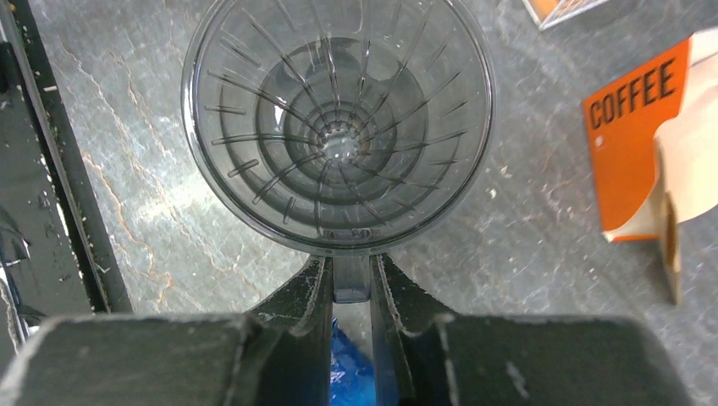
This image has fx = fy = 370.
1. From the camera, how far is the orange-and-white filter packet at [631, 144]? I need it in cm. Answer in JSON.
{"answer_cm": 28.5}
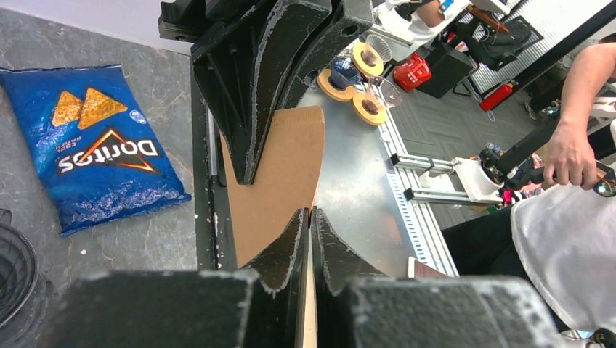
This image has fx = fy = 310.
2. From the camera, how far is the point at [298, 92]? I need it in cm. Answer in JSON.
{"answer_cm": 16.8}
